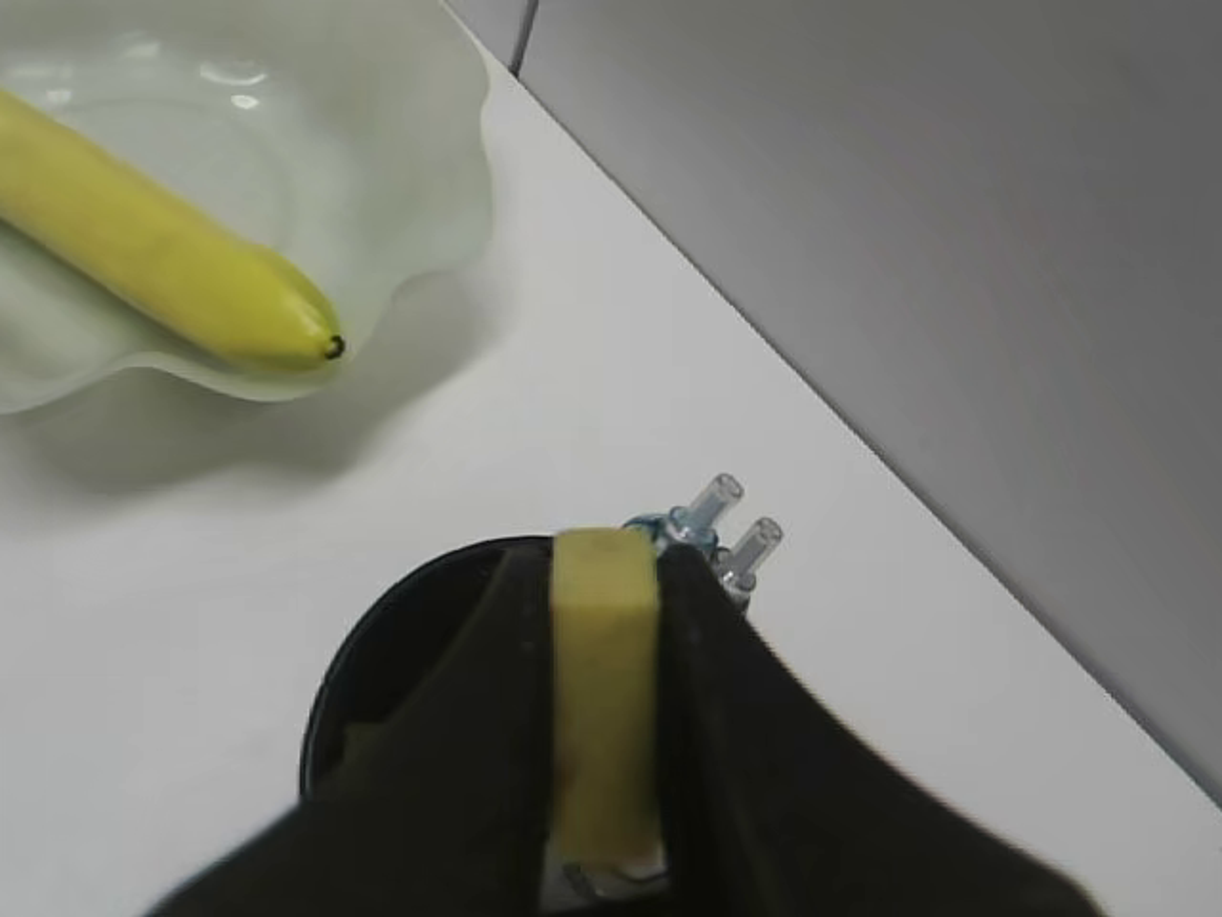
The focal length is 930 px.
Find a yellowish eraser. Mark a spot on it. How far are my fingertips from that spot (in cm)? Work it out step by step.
Where the fingertips would meet: pixel (606, 619), depth ≈ 12.1 cm
Yellowish eraser: pixel (604, 572), depth ≈ 10.7 cm
Ahead = object depth - fingertip depth = 10.7 - 12.1 = -1.4 cm
Right of the fingertips ≈ 0.0 cm
Down from the fingertips ≈ -0.8 cm
Total distance = √(ahead² + right² + down²) = √((-1.4)² + 0.0² + (-0.8)²) = 1.6 cm
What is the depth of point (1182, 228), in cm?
23.9
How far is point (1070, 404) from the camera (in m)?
0.286
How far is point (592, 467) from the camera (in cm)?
29.9
